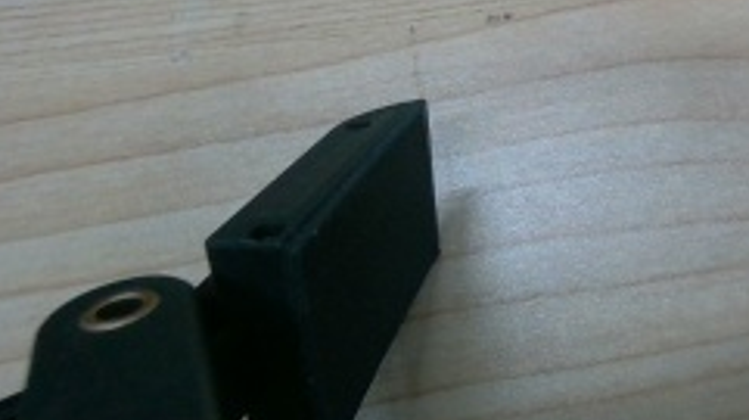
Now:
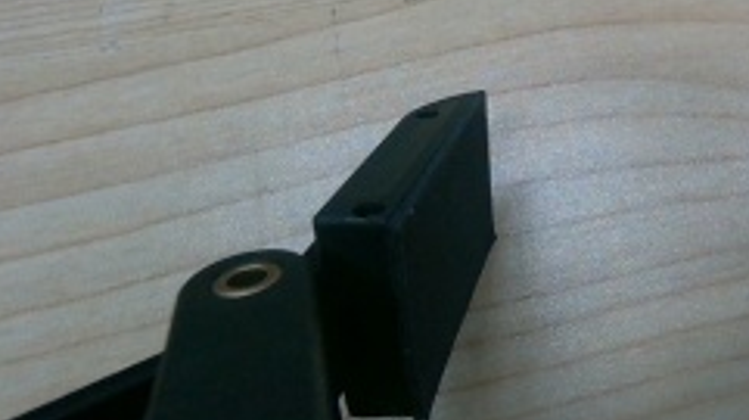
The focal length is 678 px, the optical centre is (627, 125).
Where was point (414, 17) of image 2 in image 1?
[498, 40]
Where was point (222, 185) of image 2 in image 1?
hidden
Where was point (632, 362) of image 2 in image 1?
out of view
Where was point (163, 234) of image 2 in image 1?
hidden
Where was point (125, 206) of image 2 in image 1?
[197, 232]
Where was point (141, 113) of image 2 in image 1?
[213, 131]
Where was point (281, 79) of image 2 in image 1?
[358, 101]
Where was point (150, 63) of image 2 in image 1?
[222, 77]
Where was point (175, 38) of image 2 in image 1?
[248, 51]
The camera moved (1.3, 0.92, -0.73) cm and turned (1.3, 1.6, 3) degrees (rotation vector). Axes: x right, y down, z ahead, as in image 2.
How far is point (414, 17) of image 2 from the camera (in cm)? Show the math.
Same point in image 1: (498, 40)
Lens distortion: small
With the camera's turn undone = (498, 40) rotated by (-1.3, -1.6, -3) degrees = (475, 63)
Shift in x = 475 - 414 = 61 px
Pixels from centre = 475 - 627 = -152 px
Depth = (focal length * move right - pixels from centre * move ahead) / shift = (678 * 1.3 - (-152) * (-0.73)) / 61 = (881.4 - 110.96) / 61 = 770.44 / 61 = 12.6 cm
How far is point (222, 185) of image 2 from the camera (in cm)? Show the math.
Same point in image 1: hidden, so can't triangulate
Depth by eye ≈ 11.0 cm
